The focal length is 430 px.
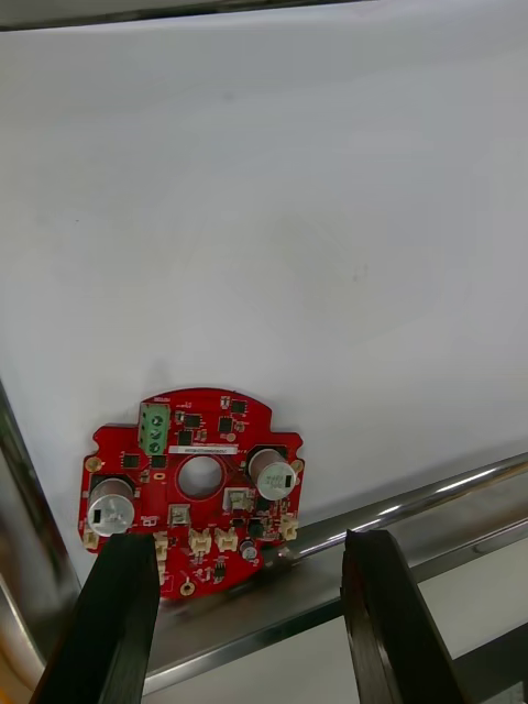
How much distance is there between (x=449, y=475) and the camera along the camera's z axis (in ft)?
0.733

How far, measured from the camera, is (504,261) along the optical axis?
0.648 ft

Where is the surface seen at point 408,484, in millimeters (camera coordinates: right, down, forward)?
(78, 72, 217)

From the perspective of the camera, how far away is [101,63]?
13.7cm

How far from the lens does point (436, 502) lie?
21.6cm

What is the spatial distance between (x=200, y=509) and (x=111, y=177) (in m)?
0.132

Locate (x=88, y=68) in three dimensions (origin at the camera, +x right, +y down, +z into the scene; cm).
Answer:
(-5.3, -8.7, 13.6)

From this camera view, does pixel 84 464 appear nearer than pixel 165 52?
No

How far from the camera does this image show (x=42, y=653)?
0.159 m

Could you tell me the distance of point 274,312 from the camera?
17.4 centimetres

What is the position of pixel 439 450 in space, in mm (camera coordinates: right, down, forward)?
(94, 55, 216)

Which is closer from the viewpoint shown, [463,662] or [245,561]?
[245,561]

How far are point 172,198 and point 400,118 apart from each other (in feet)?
0.312

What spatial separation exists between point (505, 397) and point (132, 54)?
0.729ft

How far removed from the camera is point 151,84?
14.2cm

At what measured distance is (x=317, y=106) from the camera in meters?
0.158

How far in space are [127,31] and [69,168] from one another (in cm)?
4.7

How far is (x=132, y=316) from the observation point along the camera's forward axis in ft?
0.523

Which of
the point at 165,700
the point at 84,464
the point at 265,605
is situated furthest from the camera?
the point at 165,700

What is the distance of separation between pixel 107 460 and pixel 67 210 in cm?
9.3

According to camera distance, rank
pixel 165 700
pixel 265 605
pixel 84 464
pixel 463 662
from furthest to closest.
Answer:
pixel 463 662 > pixel 165 700 > pixel 265 605 > pixel 84 464

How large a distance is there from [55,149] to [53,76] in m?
0.021

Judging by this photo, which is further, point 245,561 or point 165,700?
point 165,700
